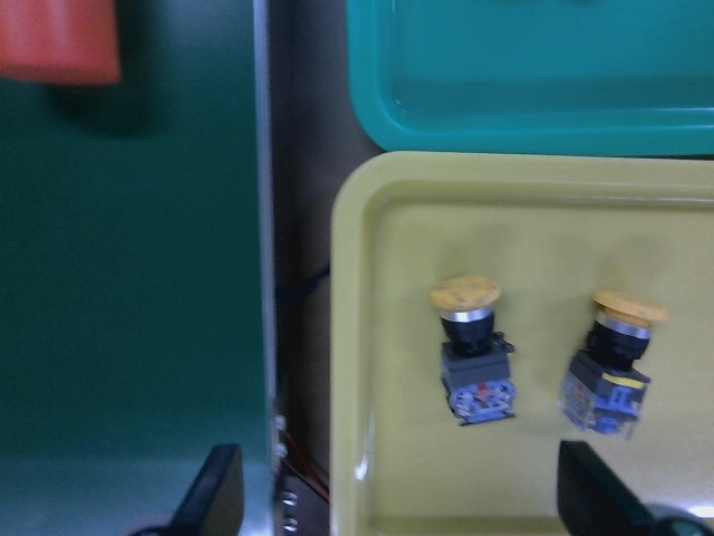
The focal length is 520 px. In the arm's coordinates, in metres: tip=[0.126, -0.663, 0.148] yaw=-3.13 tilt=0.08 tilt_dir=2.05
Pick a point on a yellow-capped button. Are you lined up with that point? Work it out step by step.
Yellow-capped button: pixel (466, 293)
Where the gripper would land: (372, 330)
Error right in the picture: about 0.048 m
Error up in the picture: about 0.026 m
Picture right, in the arm's axes = (cos(yaw), sin(yaw)) = (cos(-3.13), sin(-3.13)) = (-1.000, -0.012)
Picture up, in the arm's axes = (-sin(yaw), cos(yaw)) = (0.012, -1.000)
Move = error right * picture right + error up * picture up = 0.048 * (-1.000, -0.012) + 0.026 * (0.012, -1.000) = (-0.048, -0.027) m
Goal = tip + move = (0.126, -0.663) + (-0.048, -0.027) = (0.078, -0.690) m
Distance to move = sqrt((-0.048)^2 + (-0.027)^2) = 0.055 m
Lined up (within 0.02 m)? 0.055 >= 0.02, so no
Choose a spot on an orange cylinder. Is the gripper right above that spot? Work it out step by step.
Orange cylinder: pixel (56, 41)
Where the gripper would land: (372, 330)
Error right in the picture: about -0.117 m
Error up in the picture: about 0.137 m
Picture right, in the arm's axes = (cos(yaw), sin(yaw)) = (cos(-3.13), sin(-3.13)) = (-1.000, -0.012)
Picture up, in the arm's axes = (-sin(yaw), cos(yaw)) = (0.012, -1.000)
Move = error right * picture right + error up * picture up = -0.117 * (-1.000, -0.012) + 0.137 * (0.012, -1.000) = (0.119, -0.136) m
Goal = tip + move = (0.126, -0.663) + (0.119, -0.136) = (0.245, -0.799) m
Distance to move = sqrt(0.119^2 + (-0.136)^2) = 0.181 m
Lined up (within 0.02 m)? 0.181 >= 0.02, so no
